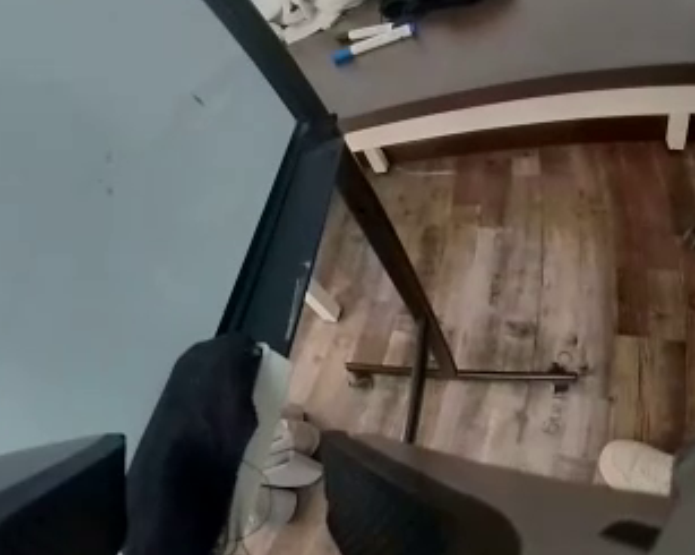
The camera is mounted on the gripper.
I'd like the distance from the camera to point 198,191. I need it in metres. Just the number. 0.180
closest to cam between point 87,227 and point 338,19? point 87,227
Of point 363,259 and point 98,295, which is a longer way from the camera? point 363,259
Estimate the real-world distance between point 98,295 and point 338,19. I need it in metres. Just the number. 0.812
